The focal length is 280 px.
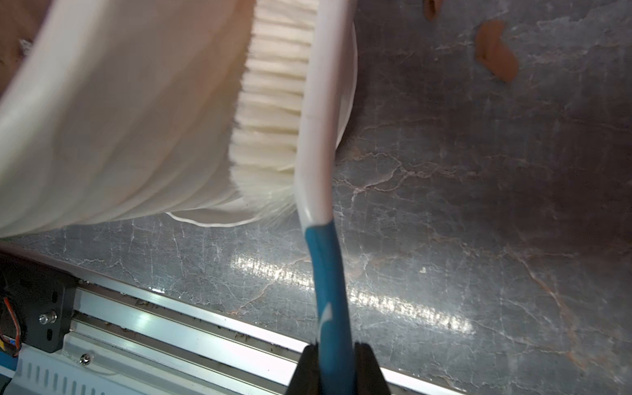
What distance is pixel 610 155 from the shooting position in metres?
0.17

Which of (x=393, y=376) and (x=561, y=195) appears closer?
(x=561, y=195)

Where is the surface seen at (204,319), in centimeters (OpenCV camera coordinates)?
(-9.6, 10.0, 24.5)

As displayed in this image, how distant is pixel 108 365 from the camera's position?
26.6 centimetres

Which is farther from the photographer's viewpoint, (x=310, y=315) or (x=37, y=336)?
(x=37, y=336)

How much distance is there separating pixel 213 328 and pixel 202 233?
7.9 cm

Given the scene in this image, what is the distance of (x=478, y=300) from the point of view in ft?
0.63

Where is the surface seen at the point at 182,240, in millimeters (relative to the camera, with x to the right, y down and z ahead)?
(-116, 36, 250)

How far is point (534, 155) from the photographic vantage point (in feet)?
0.60

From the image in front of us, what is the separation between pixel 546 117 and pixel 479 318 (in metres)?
0.14

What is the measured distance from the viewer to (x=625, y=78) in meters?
0.17

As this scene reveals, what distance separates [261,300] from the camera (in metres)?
0.23

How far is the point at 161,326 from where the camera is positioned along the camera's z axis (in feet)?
0.84

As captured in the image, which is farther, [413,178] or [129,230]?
[129,230]

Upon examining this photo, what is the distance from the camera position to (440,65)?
19.9 centimetres

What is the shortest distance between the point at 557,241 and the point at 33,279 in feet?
1.47

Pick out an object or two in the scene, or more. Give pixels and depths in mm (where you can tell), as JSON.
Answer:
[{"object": "dried mud", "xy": [496, 53], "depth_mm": 189}, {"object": "brush", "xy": [321, 91]}]

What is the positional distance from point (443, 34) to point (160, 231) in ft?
0.91
